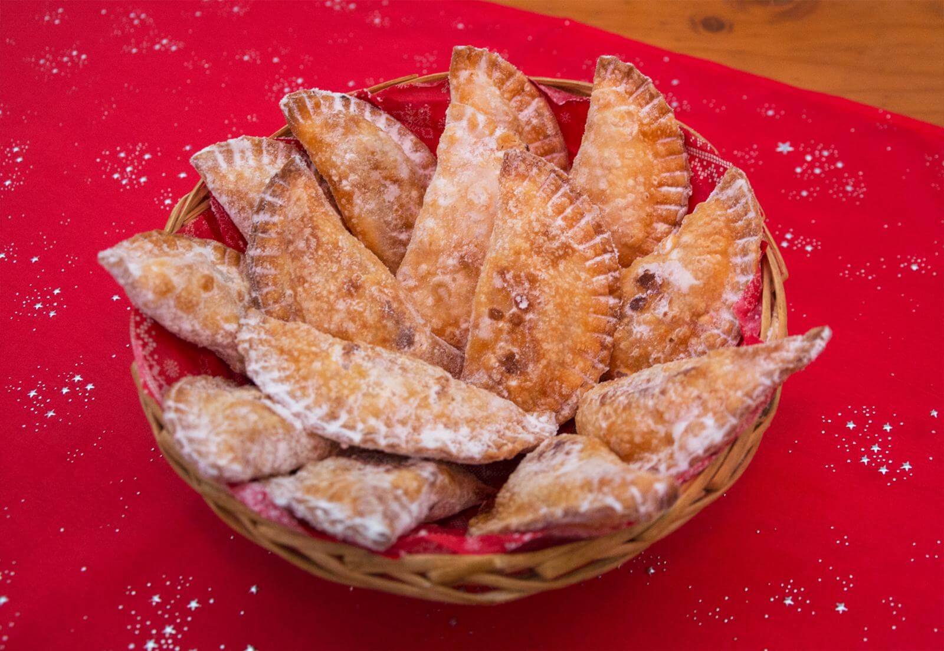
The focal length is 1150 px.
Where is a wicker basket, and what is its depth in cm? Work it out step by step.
Pixel: (476, 569)
Opposite edges: (216, 512), (754, 451)
Apparent size = sqrt((754 - 216)^2 + (512 - 451)^2) = 541 px
Real size ≈ 19.8 cm
Depth = focal length * real size / apparent size = 1150 * 19.8 / 541 = 42.1 cm
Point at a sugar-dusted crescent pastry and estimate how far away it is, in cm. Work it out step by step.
Pixel: (383, 398)
Opposite edges: (239, 347), (533, 446)
Apparent size = sqrt((533 - 239)^2 + (446 - 347)^2) = 310 px
Real size ≈ 12.5 cm
Depth = focal length * real size / apparent size = 1150 * 12.5 / 310 = 46.4 cm
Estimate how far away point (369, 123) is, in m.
0.569
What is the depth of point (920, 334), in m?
0.564
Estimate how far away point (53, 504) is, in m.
0.499
